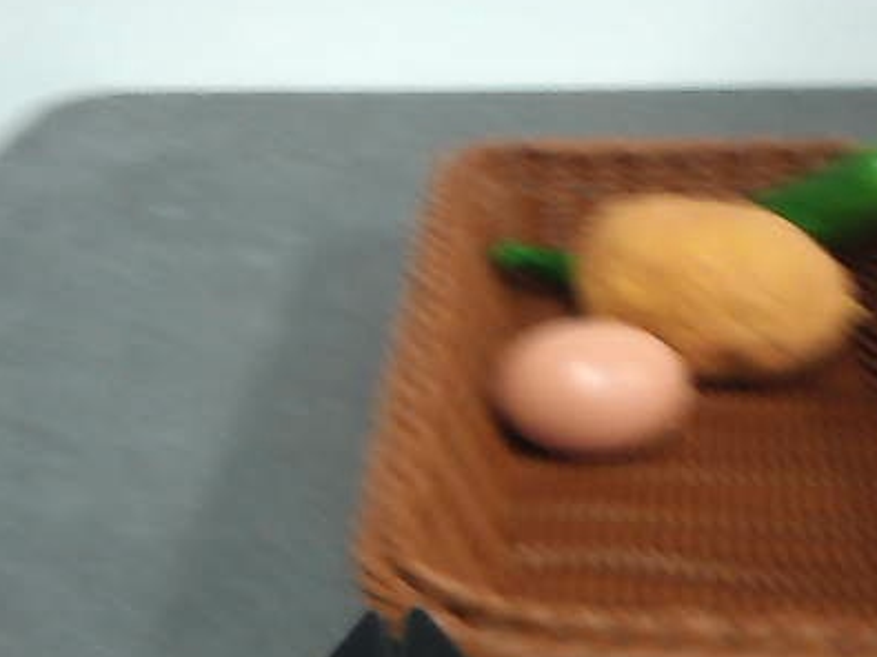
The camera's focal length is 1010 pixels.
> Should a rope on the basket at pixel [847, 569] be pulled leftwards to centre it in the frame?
yes
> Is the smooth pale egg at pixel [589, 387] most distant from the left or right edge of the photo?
left
